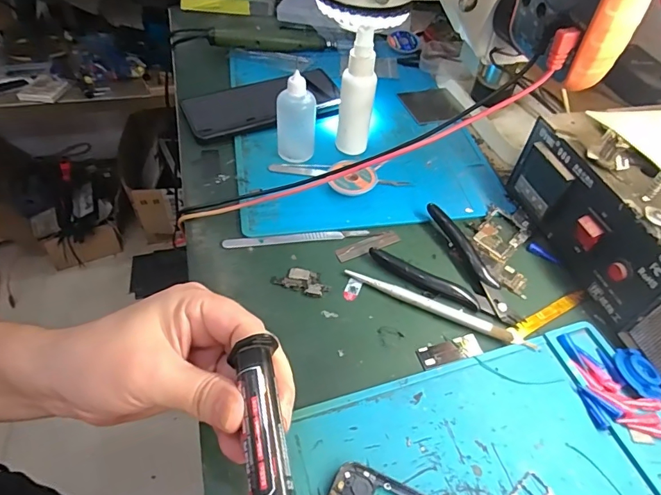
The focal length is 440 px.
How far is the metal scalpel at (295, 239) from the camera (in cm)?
35.8
